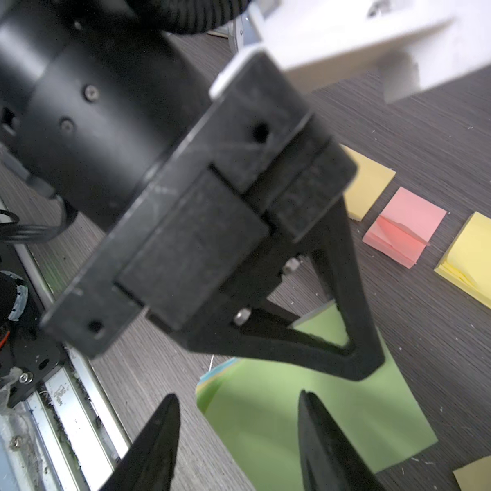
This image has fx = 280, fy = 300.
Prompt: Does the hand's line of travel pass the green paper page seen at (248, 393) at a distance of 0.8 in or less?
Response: yes

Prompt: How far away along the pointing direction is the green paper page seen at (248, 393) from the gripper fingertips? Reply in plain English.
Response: For the fingertips to be even with the green paper page seen at (248, 393), the arm must advance 0.5 in.

